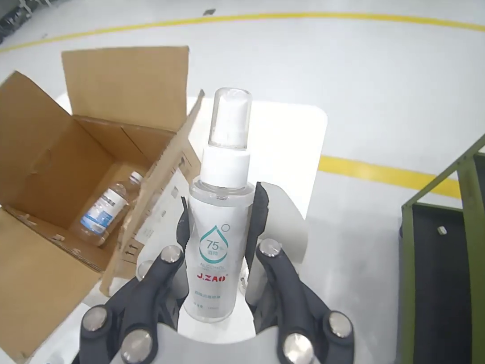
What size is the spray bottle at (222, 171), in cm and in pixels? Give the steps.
Actual size ≈ 13.7 cm
Opposite edges: (213, 321), (228, 88)
Size in pixels = √((228 − 213)² + (321 − 88)²) = 233 px
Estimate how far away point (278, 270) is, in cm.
7.9
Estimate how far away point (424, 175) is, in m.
0.97
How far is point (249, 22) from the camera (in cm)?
181.0
